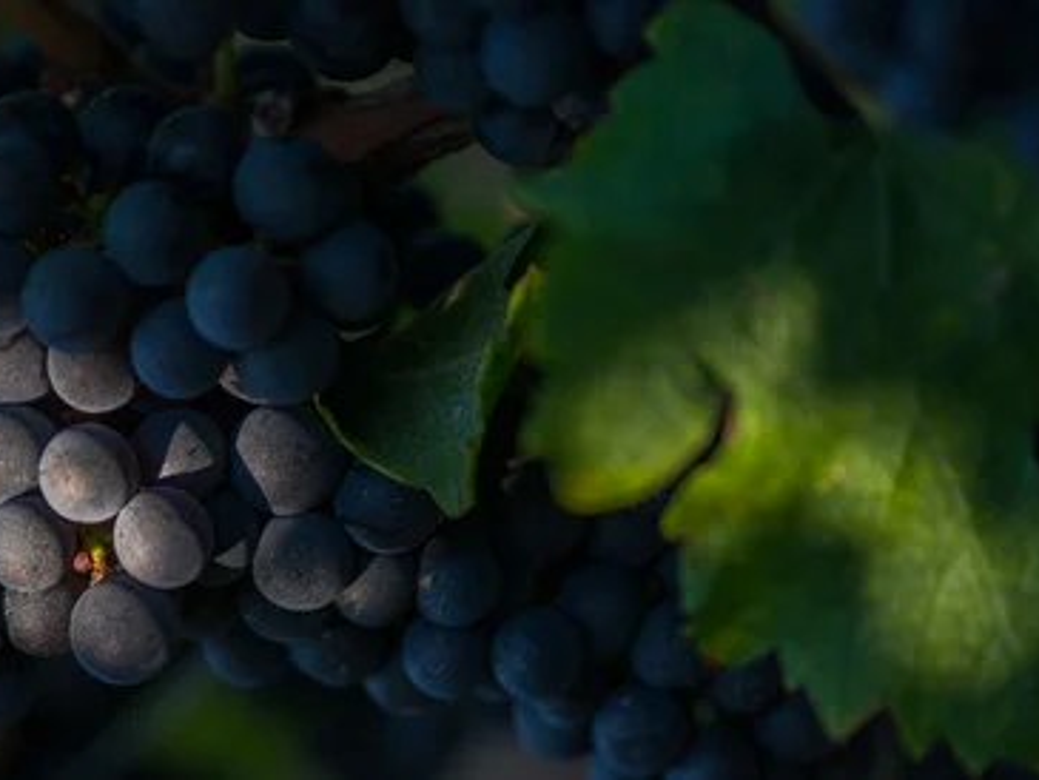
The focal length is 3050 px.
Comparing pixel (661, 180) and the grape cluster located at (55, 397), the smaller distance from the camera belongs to pixel (661, 180).
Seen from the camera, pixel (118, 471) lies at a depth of 37.0 centimeters.
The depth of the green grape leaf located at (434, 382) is 37.2 centimeters.
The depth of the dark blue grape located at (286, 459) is 37.3 centimeters.
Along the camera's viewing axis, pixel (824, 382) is 32.9 centimeters out.
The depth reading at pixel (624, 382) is 32.6 centimeters.
